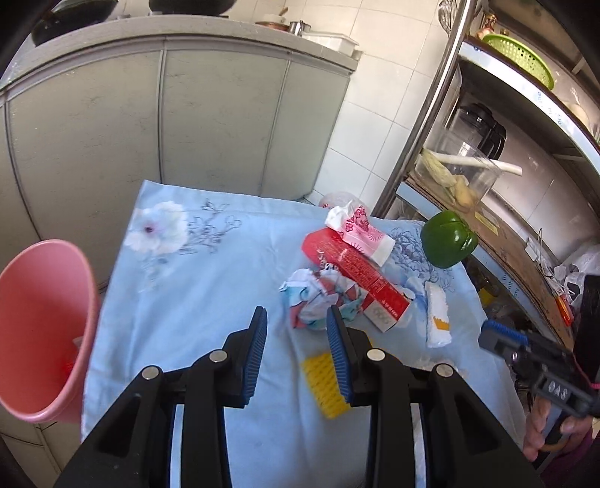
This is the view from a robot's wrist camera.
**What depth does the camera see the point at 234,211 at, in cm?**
about 27.9cm

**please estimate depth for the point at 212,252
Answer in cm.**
about 24.0cm

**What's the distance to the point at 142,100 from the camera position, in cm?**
about 34.6cm

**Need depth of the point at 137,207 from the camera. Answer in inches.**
about 9.5in

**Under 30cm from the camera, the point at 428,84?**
no

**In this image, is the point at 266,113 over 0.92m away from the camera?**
no

